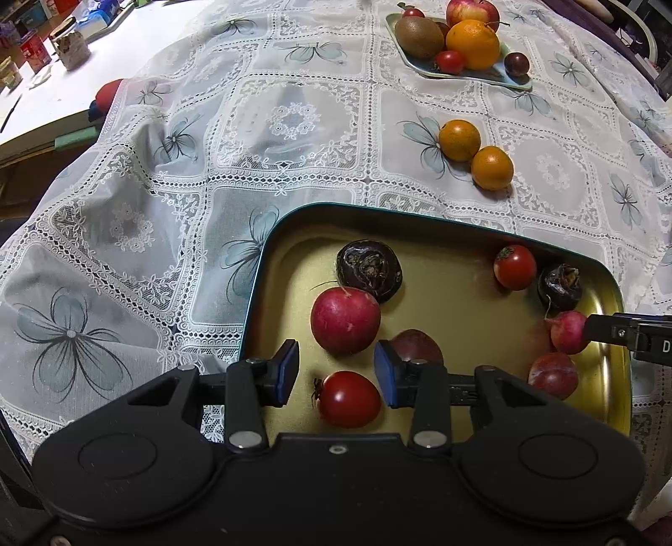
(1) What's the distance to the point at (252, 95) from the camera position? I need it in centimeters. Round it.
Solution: 26
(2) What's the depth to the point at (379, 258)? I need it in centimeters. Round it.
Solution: 20
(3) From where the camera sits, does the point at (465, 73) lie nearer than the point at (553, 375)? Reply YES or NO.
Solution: NO.
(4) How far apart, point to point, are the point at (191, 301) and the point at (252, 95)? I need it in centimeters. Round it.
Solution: 20
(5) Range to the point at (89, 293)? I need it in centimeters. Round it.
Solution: 15
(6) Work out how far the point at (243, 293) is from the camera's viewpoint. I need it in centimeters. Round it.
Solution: 21
